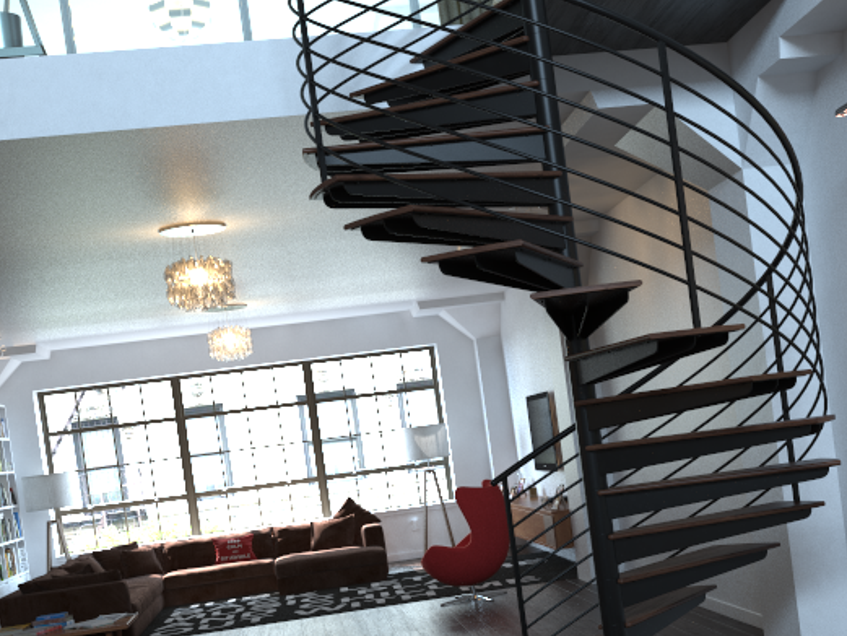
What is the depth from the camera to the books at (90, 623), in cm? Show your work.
Opposite edges: (67, 627), (114, 620)
Physical size across the line of sight: about 38.1 cm
Size in the image = sqrt((114 - 67)^2 + (627 - 620)^2) = 48 px
Focal length: about 1440 px
Depth = focal length * physical size / size in the image = 1440 * 38.1 / 48 = 1143.0 cm
